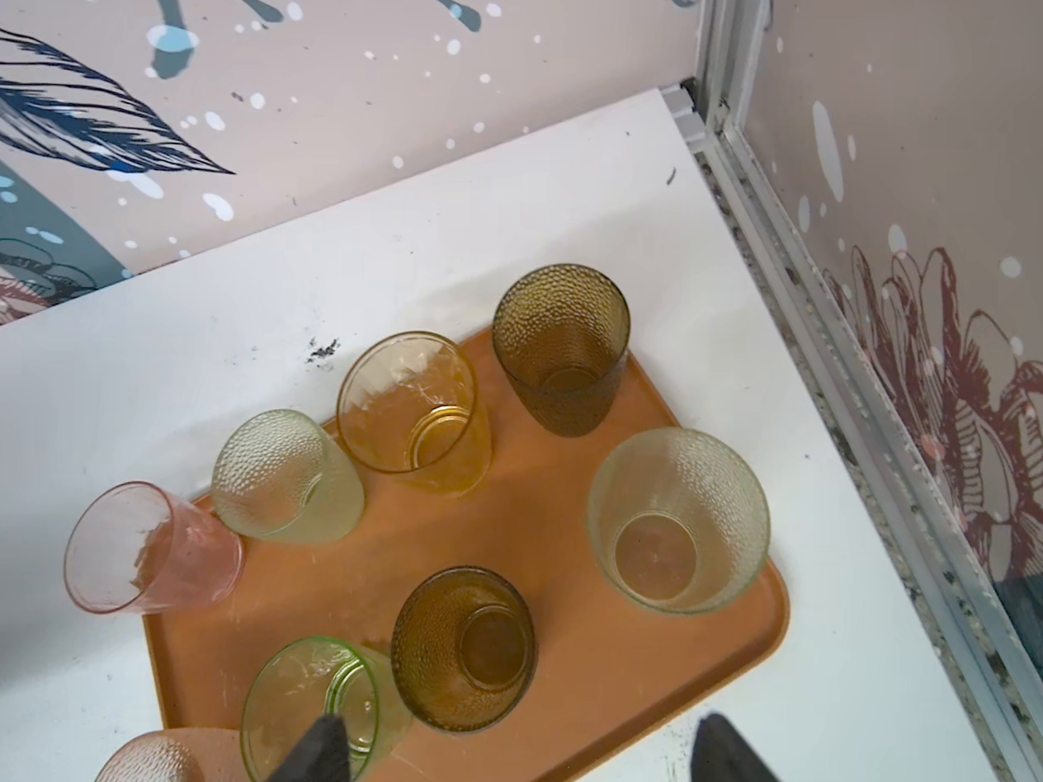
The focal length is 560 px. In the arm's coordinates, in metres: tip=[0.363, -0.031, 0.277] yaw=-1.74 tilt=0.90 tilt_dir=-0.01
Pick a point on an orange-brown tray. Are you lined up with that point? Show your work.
Orange-brown tray: at (630, 664)
Spot straight below the gripper: (601, 700)
Offset right in the image: about 0.019 m
Offset up in the image: about 0.018 m
Image right, in the arm's axes = (cos(yaw), sin(yaw)) = (cos(-1.74), sin(-1.74)) = (-0.168, -0.986)
Image up, in the arm's axes = (-sin(yaw), cos(yaw)) = (0.986, -0.168)
Move = offset right * image right + offset up * image up = 0.019 * (-0.168, -0.986) + 0.018 * (0.986, -0.168) = (0.015, -0.022) m
Target = tip + move = (0.363, -0.031) + (0.015, -0.022) = (0.378, -0.053) m
Length of the move = sqrt(0.015^2 + (-0.022)^2) = 0.027 m
Lined up (within 0.02 m)? 0.027 >= 0.02, so no
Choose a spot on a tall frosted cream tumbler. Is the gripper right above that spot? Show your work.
Tall frosted cream tumbler: at (668, 526)
Spot straight below the gripper: (601, 700)
Offset right in the image: about 0.049 m
Offset up in the image: about 0.095 m
Image right, in the arm's axes = (cos(yaw), sin(yaw)) = (cos(-1.74), sin(-1.74)) = (-0.168, -0.986)
Image up, in the arm's axes = (-sin(yaw), cos(yaw)) = (0.986, -0.168)
Move = offset right * image right + offset up * image up = 0.049 * (-0.168, -0.986) + 0.095 * (0.986, -0.168) = (0.085, -0.064) m
Target = tip + move = (0.363, -0.031) + (0.085, -0.064) = (0.448, -0.095) m
Length of the move = sqrt(0.085^2 + (-0.064)^2) = 0.106 m
Lined up (within 0.02 m)? 0.106 >= 0.02, so no
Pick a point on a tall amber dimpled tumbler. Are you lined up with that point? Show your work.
Tall amber dimpled tumbler: at (399, 388)
Spot straight below the gripper: (601, 700)
Offset right in the image: about -0.116 m
Offset up in the image: about 0.174 m
Image right, in the arm's axes = (cos(yaw), sin(yaw)) = (cos(-1.74), sin(-1.74)) = (-0.168, -0.986)
Image up, in the arm's axes = (-sin(yaw), cos(yaw)) = (0.986, -0.168)
Move = offset right * image right + offset up * image up = -0.116 * (-0.168, -0.986) + 0.174 * (0.986, -0.168) = (0.191, 0.085) m
Target = tip + move = (0.363, -0.031) + (0.191, 0.085) = (0.554, 0.054) m
Length of the move = sqrt(0.191^2 + 0.085^2) = 0.209 m
Lined up (within 0.02 m)? 0.209 >= 0.02, so no
